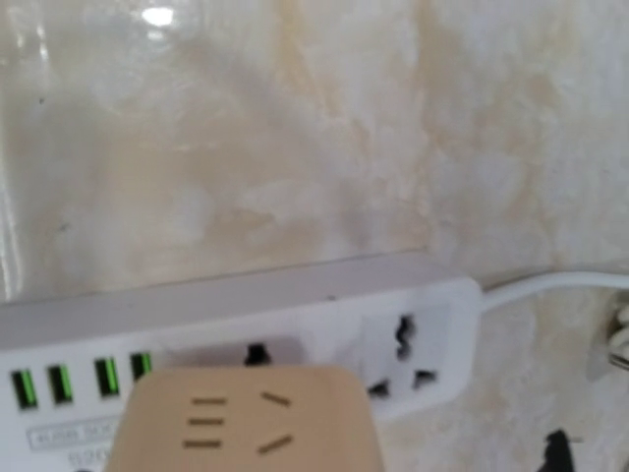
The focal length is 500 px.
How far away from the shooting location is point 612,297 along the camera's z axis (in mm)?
253

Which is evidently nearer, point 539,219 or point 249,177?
point 249,177

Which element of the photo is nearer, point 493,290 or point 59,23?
point 59,23

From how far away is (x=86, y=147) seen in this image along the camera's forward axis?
0.134 metres

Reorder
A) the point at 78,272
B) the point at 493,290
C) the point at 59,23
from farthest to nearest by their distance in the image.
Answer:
the point at 493,290
the point at 78,272
the point at 59,23

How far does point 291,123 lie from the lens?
0.511 ft

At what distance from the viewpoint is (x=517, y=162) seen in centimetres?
19.7

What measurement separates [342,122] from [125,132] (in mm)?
69

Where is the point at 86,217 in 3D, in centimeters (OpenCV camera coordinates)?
(-6.5, -0.5, 13.9)

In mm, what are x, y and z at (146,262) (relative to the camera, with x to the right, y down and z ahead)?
(-50, 8, 150)

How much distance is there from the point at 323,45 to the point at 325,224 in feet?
0.193

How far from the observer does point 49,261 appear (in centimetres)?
13.8

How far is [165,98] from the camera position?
13.9 centimetres

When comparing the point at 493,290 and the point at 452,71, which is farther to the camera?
the point at 493,290

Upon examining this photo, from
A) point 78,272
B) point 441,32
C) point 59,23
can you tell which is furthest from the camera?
point 441,32

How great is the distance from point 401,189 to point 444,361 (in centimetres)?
6.3

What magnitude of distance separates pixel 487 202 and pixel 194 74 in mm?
124

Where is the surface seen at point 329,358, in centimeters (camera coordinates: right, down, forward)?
(0.6, 3.7, 14.9)

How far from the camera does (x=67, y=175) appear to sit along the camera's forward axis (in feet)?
0.439

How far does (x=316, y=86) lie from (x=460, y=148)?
6.3cm

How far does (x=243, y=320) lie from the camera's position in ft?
0.443

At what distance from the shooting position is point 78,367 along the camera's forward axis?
12.0 centimetres

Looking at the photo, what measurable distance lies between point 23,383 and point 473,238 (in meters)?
0.167
